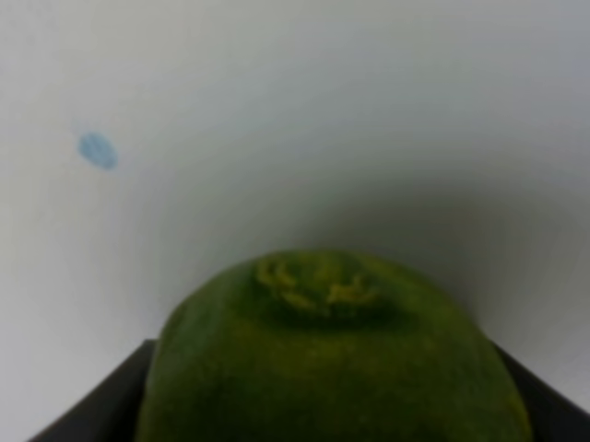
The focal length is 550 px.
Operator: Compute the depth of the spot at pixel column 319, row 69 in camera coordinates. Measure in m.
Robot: Approximately 0.105 m.
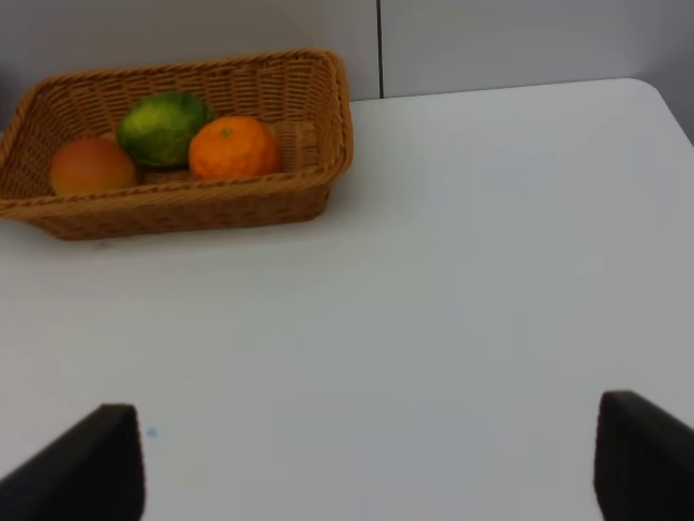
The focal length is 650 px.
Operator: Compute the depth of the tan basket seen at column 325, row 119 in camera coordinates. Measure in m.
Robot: Approximately 0.584 m.
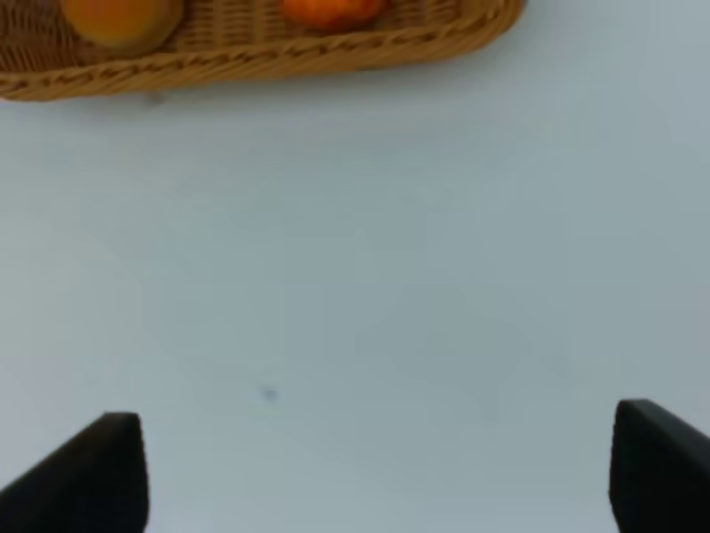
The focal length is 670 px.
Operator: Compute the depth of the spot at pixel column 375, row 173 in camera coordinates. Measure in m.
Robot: Approximately 0.390 m.
